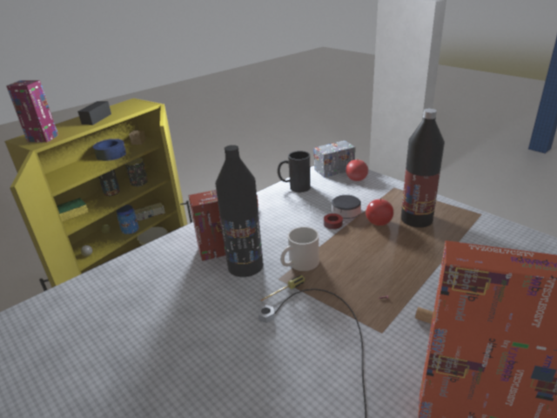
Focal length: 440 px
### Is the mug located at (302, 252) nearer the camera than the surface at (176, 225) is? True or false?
true

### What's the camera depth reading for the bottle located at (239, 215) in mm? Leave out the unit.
949

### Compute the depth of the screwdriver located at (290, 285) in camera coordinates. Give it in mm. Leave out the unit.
979

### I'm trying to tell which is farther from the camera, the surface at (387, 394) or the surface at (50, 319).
surface at (50, 319)

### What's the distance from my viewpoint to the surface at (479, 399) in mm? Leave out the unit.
630

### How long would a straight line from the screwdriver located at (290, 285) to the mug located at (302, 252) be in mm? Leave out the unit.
83

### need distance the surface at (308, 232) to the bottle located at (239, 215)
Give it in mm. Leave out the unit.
201

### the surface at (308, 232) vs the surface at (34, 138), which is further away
surface at (34, 138)

